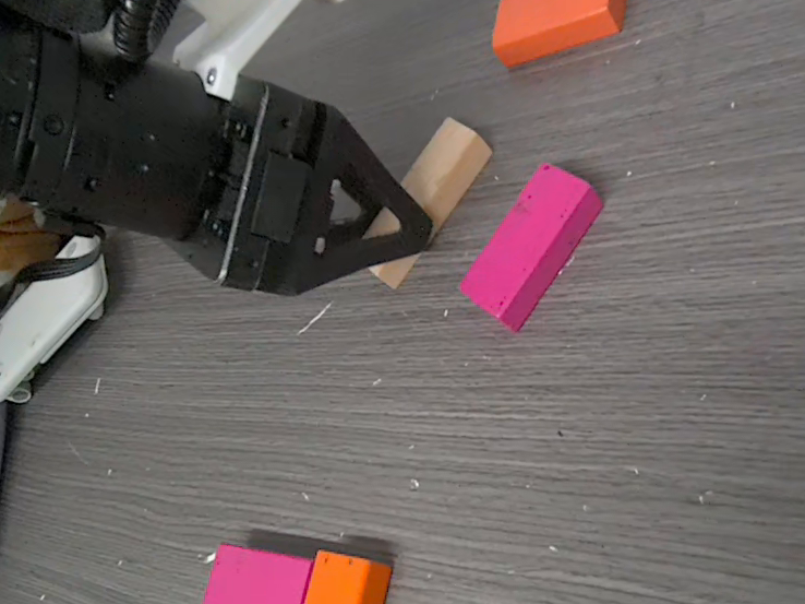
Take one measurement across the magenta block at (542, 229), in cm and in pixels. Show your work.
True size ≈ 5.9 cm
Edges: (487, 311), (577, 178)
Size in the image = sqrt((577 - 487)^2 + (311 - 178)^2) = 161 px
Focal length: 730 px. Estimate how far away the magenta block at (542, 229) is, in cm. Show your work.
Depth = focal length * true size / size in the image = 730 * 5.9 / 161 = 26.8 cm
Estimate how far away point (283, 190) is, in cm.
25.0
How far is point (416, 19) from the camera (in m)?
0.417
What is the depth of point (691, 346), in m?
0.251
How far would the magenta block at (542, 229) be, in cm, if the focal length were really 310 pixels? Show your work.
Depth = focal length * true size / size in the image = 310 * 5.9 / 161 = 11.4 cm
